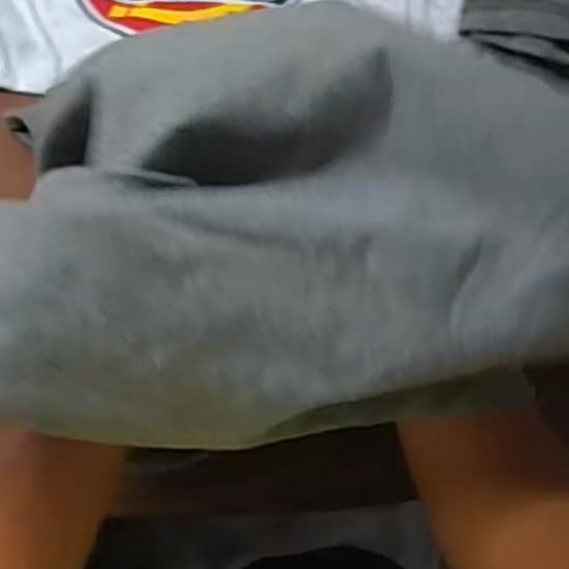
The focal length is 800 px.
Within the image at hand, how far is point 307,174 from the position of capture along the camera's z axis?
341mm

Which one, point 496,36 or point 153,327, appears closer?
point 153,327

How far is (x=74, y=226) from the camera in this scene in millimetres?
294

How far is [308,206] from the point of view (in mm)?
315

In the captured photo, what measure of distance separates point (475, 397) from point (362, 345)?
9.5 centimetres

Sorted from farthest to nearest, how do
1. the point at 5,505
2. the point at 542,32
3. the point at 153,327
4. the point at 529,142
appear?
the point at 542,32, the point at 5,505, the point at 529,142, the point at 153,327

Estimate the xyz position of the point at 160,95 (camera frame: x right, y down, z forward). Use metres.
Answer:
(-0.050, -0.075, 0.317)

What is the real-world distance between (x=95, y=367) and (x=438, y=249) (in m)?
0.14

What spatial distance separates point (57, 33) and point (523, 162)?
0.48 m

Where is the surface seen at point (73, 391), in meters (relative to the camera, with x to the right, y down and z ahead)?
(-0.081, 0.041, 0.305)

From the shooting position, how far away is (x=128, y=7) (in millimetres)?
700

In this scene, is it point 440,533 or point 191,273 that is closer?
point 191,273

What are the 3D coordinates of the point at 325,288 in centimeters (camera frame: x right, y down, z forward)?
(1.5, 0.1, 30.6)

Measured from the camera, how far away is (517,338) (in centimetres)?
31.5

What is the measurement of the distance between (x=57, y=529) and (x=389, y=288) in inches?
7.58

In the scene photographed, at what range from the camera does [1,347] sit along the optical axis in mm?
299

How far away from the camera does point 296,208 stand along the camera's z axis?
31.4cm

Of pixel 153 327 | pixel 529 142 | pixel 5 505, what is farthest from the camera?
pixel 5 505

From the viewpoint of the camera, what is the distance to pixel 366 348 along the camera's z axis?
30.5 cm

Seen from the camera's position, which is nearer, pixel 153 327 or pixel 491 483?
pixel 153 327

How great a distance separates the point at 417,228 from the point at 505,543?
0.16 m

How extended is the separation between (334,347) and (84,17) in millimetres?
499

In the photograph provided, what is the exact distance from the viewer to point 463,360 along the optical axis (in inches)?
12.12
